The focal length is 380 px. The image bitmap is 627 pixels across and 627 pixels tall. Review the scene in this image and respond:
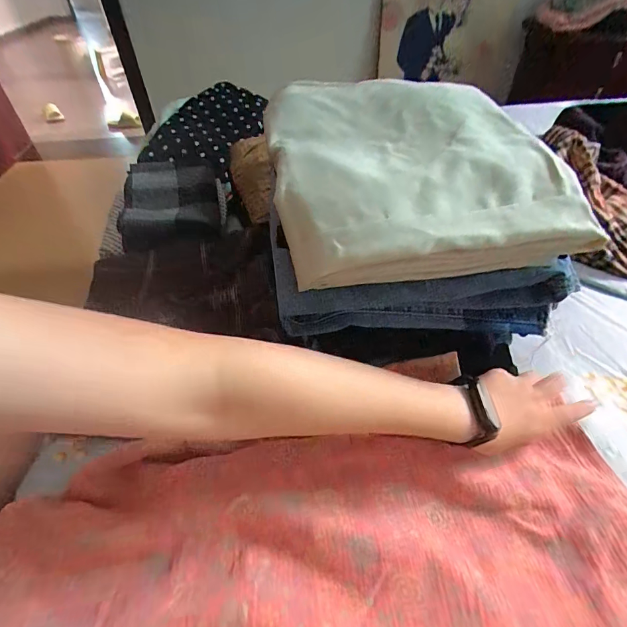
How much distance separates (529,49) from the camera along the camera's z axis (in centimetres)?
149.6

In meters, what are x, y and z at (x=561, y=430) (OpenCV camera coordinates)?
(0.257, 0.121, 0.390)

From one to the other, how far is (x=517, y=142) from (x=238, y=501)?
0.380 metres

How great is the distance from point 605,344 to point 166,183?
27.11 inches

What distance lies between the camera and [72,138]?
2285mm

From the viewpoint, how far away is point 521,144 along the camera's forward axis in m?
0.312

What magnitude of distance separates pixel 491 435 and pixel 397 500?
102 mm

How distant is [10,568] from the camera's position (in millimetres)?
308

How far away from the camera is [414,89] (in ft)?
1.204

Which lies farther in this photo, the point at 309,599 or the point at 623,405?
the point at 623,405

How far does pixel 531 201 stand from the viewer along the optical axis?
28.1 centimetres

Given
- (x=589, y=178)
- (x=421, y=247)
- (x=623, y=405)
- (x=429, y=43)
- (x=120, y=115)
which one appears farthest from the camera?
(x=120, y=115)

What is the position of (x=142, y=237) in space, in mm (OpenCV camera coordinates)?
(-254, -113, 558)

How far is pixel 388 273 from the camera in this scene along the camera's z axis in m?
0.283

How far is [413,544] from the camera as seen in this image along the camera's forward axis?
0.307m

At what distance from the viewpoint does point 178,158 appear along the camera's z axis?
0.706 meters

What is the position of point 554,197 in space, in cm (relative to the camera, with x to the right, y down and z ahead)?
(18.0, -8.6, 28.1)

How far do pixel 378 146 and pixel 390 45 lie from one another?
2.207 metres

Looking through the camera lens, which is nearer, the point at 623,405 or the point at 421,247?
the point at 421,247

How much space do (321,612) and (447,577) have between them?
102mm

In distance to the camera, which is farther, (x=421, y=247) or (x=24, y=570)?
(x=24, y=570)

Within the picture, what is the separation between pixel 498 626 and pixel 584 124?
97.8 centimetres

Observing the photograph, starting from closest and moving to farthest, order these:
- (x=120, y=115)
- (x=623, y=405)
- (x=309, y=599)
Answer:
(x=309, y=599)
(x=623, y=405)
(x=120, y=115)
